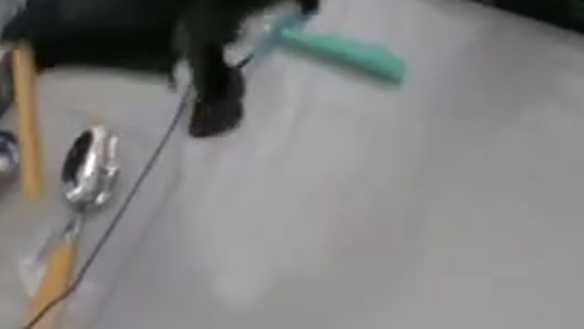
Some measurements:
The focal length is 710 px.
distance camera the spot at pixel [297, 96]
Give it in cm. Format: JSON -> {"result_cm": 61.0}
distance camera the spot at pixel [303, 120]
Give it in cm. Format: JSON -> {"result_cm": 59.2}
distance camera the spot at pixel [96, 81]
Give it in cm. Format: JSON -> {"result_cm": 58.6}
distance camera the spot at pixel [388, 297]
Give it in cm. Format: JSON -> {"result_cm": 49.2}
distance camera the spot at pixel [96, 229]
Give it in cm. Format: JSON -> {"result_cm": 49.0}
